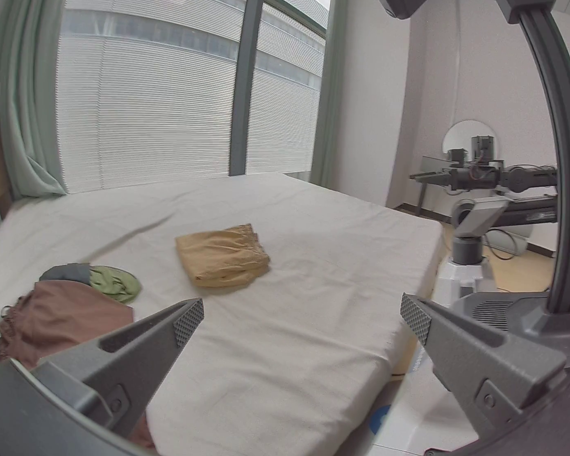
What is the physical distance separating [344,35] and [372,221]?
2.17 m

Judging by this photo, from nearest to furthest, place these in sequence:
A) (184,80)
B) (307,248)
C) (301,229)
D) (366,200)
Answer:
1. (307,248)
2. (301,229)
3. (184,80)
4. (366,200)

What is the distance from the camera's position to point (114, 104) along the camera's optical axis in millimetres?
937

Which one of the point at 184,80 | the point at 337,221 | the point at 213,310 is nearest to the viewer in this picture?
the point at 213,310

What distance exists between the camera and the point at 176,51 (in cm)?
103.7

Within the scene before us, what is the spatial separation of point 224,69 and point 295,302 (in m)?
1.69

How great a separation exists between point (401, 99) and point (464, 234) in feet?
6.17

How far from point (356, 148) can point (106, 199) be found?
85.78 inches

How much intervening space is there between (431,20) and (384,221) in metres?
2.78

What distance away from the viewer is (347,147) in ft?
7.00

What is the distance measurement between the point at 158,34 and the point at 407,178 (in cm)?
281.2

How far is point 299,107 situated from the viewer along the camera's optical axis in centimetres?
190.2

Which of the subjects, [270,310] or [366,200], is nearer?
[270,310]

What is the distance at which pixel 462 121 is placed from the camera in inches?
68.82

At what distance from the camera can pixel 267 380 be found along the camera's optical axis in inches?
13.03

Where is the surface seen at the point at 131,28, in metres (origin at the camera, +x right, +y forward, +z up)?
(-0.991, 0.777, 1.170)

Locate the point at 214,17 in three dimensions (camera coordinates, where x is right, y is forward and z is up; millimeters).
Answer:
(-561, 1061, 1534)

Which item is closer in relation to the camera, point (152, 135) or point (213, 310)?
point (213, 310)

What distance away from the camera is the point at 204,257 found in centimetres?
56.0

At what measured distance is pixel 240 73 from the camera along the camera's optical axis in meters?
1.40

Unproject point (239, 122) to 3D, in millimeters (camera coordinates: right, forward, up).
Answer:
(-374, 1553, 835)

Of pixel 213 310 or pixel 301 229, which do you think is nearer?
pixel 213 310

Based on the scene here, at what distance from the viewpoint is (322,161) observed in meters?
2.24
